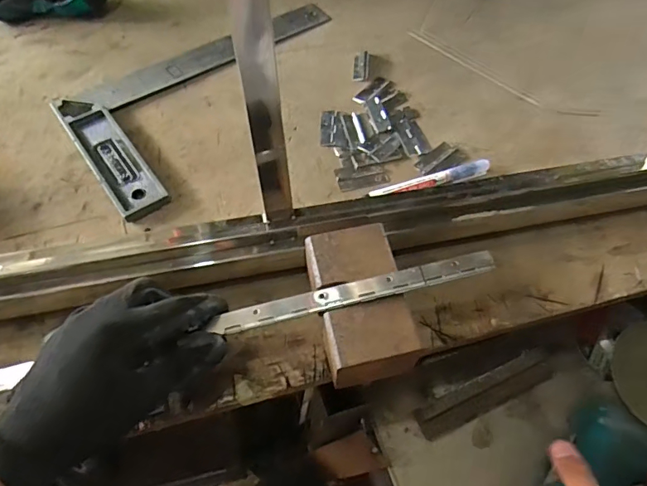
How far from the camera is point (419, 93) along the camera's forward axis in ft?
1.803

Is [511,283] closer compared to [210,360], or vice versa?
[210,360]

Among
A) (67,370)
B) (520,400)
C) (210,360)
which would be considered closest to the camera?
(67,370)

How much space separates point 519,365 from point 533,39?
0.423 m

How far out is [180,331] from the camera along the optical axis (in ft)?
1.076

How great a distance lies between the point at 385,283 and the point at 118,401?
0.194 metres

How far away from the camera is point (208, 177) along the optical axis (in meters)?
0.483

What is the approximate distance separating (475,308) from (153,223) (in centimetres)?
30.8

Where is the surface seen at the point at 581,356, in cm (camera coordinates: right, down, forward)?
(27.8, 12.2, 49.4)

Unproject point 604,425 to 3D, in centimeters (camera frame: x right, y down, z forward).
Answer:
(25.1, 16.2, 40.8)

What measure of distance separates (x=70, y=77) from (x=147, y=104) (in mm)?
103

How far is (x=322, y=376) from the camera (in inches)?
14.94

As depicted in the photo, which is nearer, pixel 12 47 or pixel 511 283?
pixel 511 283

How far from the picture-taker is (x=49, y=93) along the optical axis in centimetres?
54.3

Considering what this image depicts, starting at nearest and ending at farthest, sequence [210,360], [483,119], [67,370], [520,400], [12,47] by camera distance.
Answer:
1. [67,370]
2. [210,360]
3. [520,400]
4. [483,119]
5. [12,47]

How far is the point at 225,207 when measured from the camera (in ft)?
1.513

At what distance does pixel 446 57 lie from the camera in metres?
0.584

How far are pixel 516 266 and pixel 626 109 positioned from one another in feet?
0.868

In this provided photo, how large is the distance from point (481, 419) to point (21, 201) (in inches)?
19.71

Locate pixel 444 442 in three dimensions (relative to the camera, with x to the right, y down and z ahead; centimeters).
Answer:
(11.9, 19.4, 45.2)

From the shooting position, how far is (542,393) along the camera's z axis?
18.69 inches

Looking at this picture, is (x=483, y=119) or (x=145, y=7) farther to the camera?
(x=145, y=7)

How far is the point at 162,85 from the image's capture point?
551mm
